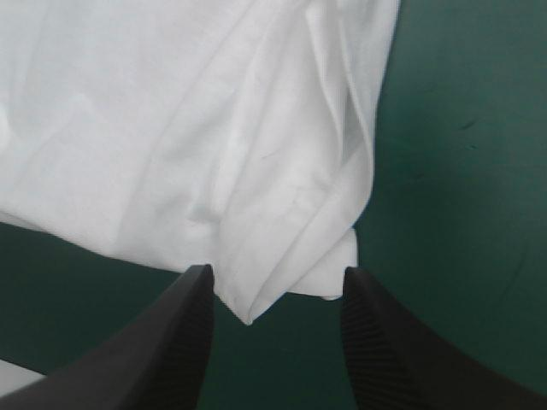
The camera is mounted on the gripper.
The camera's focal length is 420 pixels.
(1) Of the spot at pixel <334, 364> and the spot at pixel <54, 226>, which sits deeper in the scene?
Solution: The spot at pixel <54, 226>
(2) Of the spot at pixel <207, 197> and the spot at pixel <344, 351>, which sits deeper in the scene?
Solution: The spot at pixel <207, 197>
(3) Of the spot at pixel <511, 214> and the spot at pixel <253, 182>, which sits deeper in the scene?
Solution: The spot at pixel <253, 182>
(4) Give the 3D distance separating the spot at pixel <41, 38> and the spot at pixel <207, 197>.
Solution: About 0.14 metres
(5) please estimate depth for the spot at pixel <41, 38>
Solution: About 0.25 metres
(6) how far between the spot at pixel <511, 214> and the spot at pixel <344, 351>
Solution: About 0.12 metres
